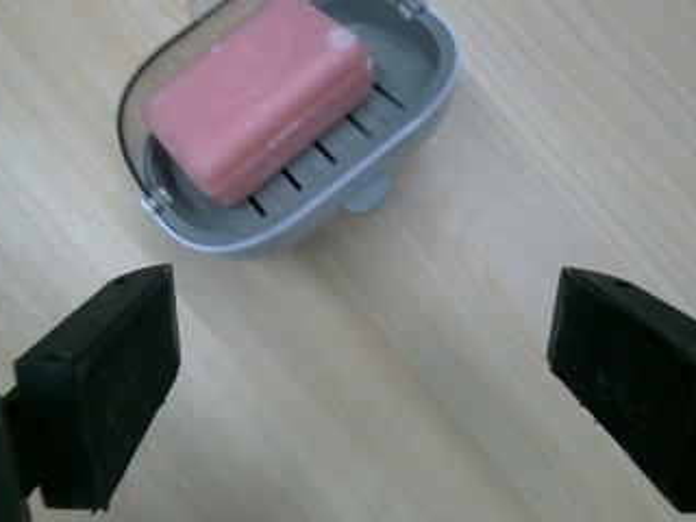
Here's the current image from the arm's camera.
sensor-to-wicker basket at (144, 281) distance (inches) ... Not in this picture.
the surface at (538, 377) camera distance (inches) ... 9
dish in frame ... Yes.
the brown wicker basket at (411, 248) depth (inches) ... No brown wicker basket in view.
the surface at (151, 55) distance from lens (inches) ... 8
the soap at (259, 96) range from camera (inches) ... 6
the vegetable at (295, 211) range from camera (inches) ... Not visible.
